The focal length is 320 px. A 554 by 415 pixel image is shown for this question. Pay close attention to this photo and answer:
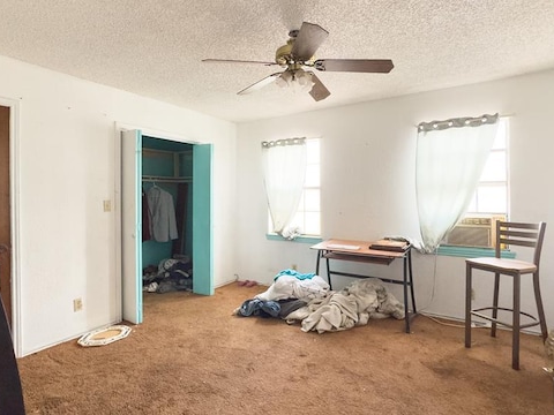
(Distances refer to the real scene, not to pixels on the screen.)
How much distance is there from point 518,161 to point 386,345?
203 centimetres

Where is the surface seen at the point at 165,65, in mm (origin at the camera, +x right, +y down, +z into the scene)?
(-902, -1150, 2535)

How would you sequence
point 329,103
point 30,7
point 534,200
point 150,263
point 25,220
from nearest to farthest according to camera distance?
point 30,7
point 25,220
point 534,200
point 329,103
point 150,263

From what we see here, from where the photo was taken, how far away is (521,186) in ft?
9.51

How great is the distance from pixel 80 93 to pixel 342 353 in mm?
3124

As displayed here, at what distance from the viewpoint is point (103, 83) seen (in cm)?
290

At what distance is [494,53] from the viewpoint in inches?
95.0

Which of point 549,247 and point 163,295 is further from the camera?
point 163,295

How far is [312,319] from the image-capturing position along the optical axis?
2.95 metres

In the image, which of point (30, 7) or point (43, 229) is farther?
point (43, 229)

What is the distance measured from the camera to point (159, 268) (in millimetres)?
4363

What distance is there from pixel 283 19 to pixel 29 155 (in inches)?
85.4

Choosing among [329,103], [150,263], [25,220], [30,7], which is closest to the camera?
[30,7]

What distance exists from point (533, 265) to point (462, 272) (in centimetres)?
80

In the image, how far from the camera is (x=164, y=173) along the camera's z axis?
482 centimetres

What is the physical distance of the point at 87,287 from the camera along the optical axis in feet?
9.30

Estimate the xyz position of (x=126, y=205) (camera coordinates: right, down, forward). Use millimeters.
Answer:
(-1479, -17, 3069)

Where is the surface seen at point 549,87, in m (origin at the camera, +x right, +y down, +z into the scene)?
(2.34, -1.04, 2.77)

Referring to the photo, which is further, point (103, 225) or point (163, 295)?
point (163, 295)

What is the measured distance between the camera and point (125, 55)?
93.1 inches

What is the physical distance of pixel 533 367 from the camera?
7.50 ft

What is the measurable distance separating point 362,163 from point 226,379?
2620mm

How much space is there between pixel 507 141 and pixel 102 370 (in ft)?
12.7
